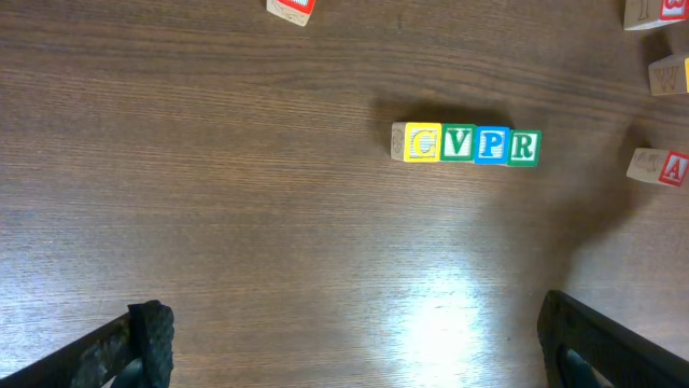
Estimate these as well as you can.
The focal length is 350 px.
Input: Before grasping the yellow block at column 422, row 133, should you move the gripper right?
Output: Yes
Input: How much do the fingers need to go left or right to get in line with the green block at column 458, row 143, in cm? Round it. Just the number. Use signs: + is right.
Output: 9
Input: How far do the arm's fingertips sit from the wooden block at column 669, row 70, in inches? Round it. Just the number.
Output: 16
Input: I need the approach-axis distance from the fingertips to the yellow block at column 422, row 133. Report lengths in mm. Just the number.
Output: 190
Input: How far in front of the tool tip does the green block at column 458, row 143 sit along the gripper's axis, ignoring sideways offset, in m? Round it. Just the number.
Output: 0.19
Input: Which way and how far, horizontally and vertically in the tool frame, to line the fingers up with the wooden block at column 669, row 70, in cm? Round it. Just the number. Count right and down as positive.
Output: 30, -3
